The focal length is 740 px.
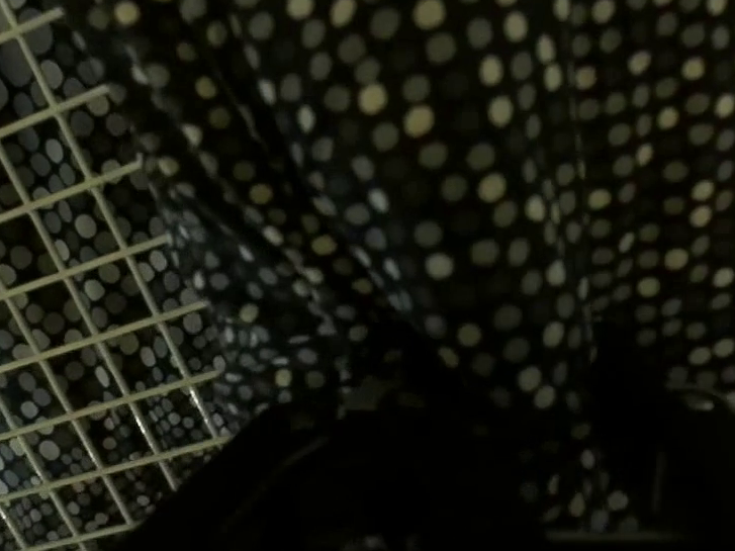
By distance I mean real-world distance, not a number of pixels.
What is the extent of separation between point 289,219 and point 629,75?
0.074m

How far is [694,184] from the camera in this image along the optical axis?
0.152 m

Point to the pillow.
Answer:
(446, 120)

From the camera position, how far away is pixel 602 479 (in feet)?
0.440

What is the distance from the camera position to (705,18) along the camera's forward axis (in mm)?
142

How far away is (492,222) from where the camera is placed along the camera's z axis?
0.375 ft

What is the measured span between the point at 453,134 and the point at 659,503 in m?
0.062

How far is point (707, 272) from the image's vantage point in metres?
0.159

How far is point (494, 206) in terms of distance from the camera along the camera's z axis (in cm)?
11.4

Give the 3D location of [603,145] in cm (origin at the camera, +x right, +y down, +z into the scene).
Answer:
(4.8, -2.6, 15.0)

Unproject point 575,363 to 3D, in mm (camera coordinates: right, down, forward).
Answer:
(36, 15, 128)

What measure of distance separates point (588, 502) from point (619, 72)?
8.2cm

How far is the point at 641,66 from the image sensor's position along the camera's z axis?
0.474 feet

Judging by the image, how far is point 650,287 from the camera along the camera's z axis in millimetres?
160
